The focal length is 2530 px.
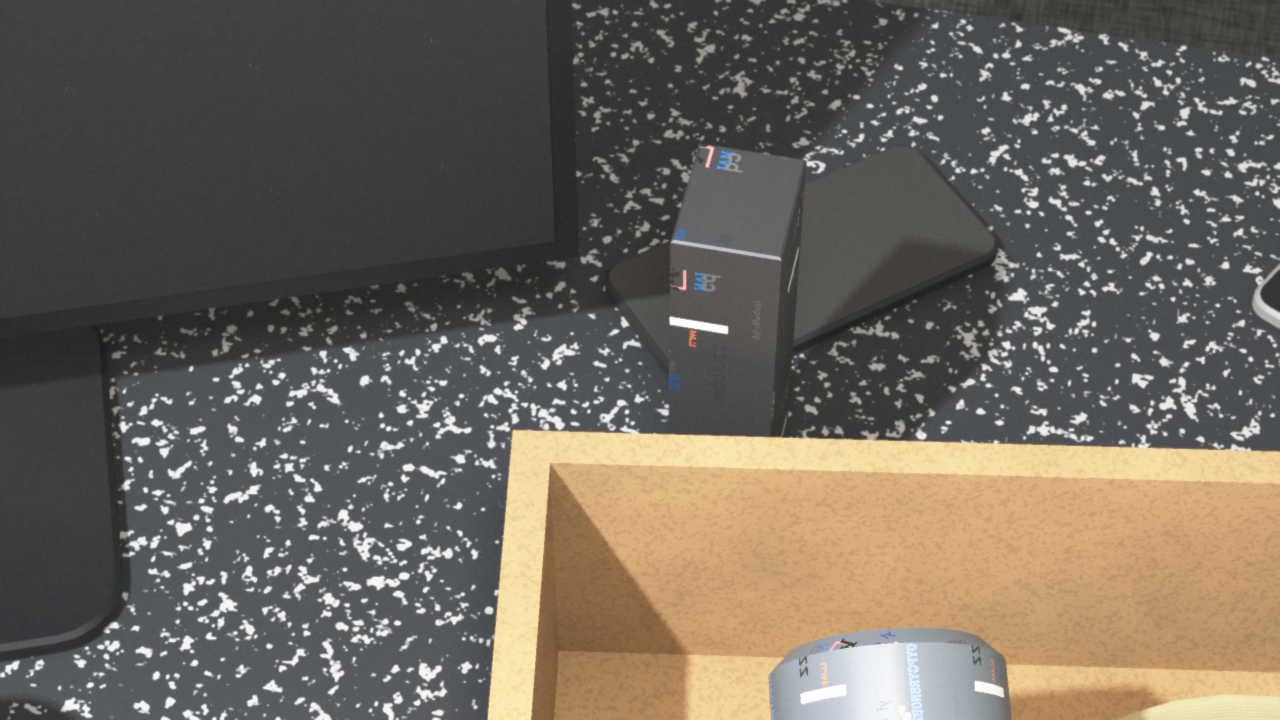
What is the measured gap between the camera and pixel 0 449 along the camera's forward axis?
1.010 m

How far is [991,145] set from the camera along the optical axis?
113.2 centimetres

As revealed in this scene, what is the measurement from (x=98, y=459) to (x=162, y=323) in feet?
0.268

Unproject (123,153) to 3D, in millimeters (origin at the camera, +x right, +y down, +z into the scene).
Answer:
(-179, -72, 879)

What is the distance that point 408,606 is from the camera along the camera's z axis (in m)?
0.974

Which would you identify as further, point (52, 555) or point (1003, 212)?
point (1003, 212)

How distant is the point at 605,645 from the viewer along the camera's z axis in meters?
0.953

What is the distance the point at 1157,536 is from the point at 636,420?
0.774 feet

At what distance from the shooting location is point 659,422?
1031 mm

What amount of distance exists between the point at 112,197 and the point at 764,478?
0.250 meters

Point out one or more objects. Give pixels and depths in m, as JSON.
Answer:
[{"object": "box", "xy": [734, 294], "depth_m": 0.851}]

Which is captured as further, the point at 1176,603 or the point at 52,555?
the point at 52,555

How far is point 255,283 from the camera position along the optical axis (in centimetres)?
94.3

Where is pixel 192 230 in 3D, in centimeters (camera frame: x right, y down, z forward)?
(-16.2, -4.7, 91.5)

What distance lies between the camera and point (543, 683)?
2.837 feet

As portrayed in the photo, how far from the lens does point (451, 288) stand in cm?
107.8

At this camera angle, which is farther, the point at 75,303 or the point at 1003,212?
the point at 1003,212

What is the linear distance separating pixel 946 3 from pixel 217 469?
1207 millimetres
